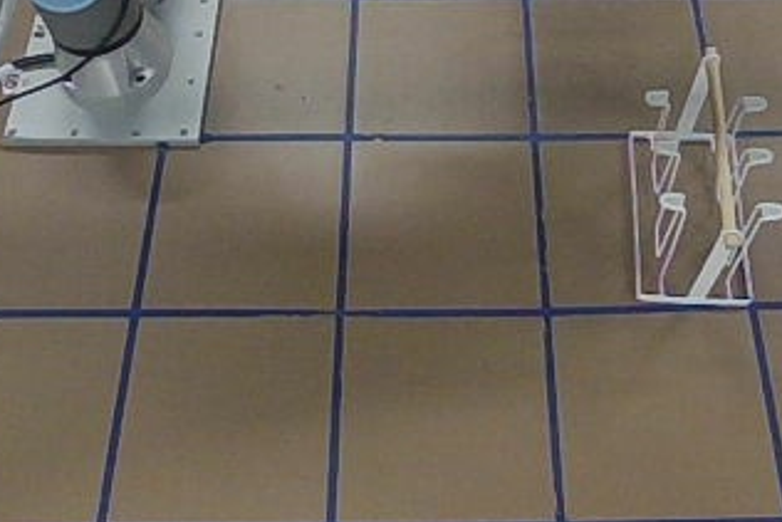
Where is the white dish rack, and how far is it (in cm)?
(699, 228), 110.7 cm
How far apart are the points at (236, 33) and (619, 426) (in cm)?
72.4
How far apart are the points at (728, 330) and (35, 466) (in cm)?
77.9
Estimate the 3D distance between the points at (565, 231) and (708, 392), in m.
0.25
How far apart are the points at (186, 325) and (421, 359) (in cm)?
27.5
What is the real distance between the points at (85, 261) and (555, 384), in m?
0.57
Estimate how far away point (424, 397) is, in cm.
101.3
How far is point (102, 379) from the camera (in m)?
1.03
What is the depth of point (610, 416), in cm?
99.9
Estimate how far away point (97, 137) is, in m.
1.18
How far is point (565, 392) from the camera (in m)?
1.01
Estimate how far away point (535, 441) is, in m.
0.99
